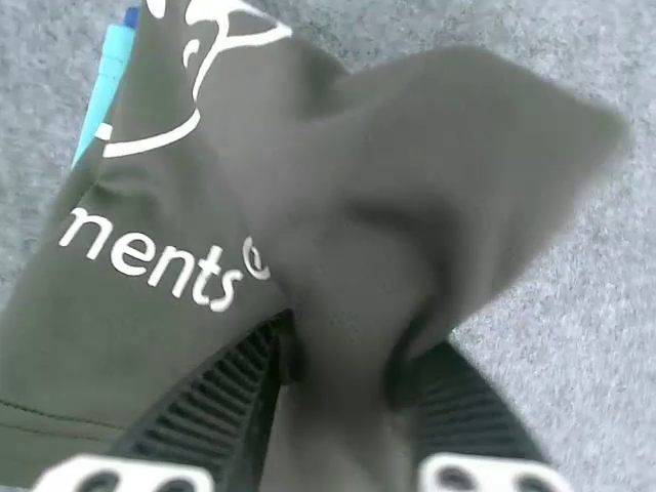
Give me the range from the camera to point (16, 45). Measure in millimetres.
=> 168
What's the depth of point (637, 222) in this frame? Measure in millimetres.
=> 281
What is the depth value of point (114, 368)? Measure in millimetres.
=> 130
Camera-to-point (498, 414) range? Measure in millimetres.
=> 91
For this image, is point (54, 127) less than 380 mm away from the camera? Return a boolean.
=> True
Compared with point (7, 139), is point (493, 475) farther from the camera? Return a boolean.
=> False
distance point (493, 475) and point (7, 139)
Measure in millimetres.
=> 193
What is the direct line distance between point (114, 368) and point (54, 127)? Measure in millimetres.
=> 102
